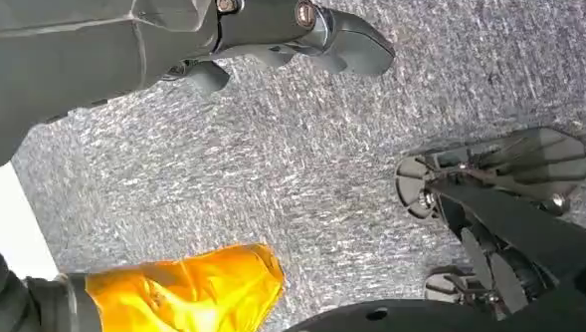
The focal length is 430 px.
What distance is the spot at column 49, row 235 from the camera at?
114.6 cm
What distance is the spot at column 348, row 128 from the camera at?
66.0 cm
What distance is the spot at column 337, row 325 from the camera at?
16.2 cm
What distance is the spot at column 205, row 179 from the camera at?
82.7 cm
What distance is the spot at column 321, row 218 from the camera at?
73.1 cm
What distance is the spot at column 482, row 62 from the camera at?
55.0 cm
